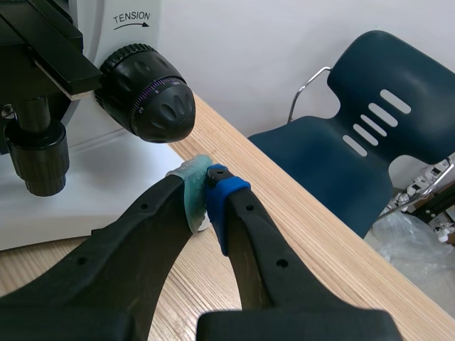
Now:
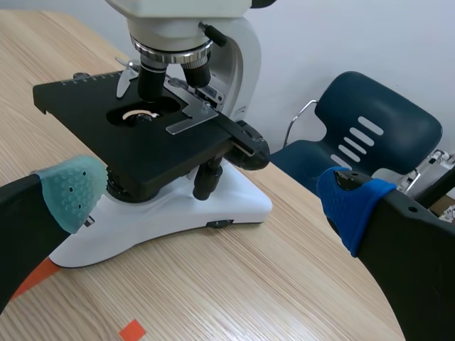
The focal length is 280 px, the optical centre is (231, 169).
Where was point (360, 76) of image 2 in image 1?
[388, 37]
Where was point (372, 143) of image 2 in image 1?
[395, 124]
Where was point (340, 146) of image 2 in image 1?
[355, 126]
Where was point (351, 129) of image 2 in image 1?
[370, 105]
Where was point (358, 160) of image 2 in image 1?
[376, 143]
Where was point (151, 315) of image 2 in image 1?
out of view
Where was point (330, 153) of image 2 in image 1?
[342, 133]
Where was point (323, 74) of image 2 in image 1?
[342, 35]
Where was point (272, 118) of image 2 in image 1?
[277, 88]
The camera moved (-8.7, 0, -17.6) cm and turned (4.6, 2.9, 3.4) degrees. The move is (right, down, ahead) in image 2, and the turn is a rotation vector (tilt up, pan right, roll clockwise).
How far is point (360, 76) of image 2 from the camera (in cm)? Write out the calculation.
Same point in image 1: (388, 37)
Lens distortion: small
Corrected for the turn = (388, 37) rotated by (-4.6, -2.9, -3.4) degrees = (358, 58)
Disparity in y = 58 − 76 = -18 px
Pixels from centre = 58 − 169 = -111 px
Depth = (focal length × move down − pixels from centre × move ahead) ÷ disparity = (280 × 0 − (-111) × (-17.6)) ÷ (-18) = (0 − 1953.6) ÷ (-18) = -1953.6 ÷ (-18) = 108.5 cm
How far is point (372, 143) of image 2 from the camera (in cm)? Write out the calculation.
Same point in image 1: (395, 124)
Lens distortion: small
Corrected for the turn = (395, 124) rotated by (-4.6, -2.9, -3.4) degrees = (373, 139)
Disparity in y = 139 − 143 = -4 px, too small to triangulate
Estimated depth ≈ 111.7 cm
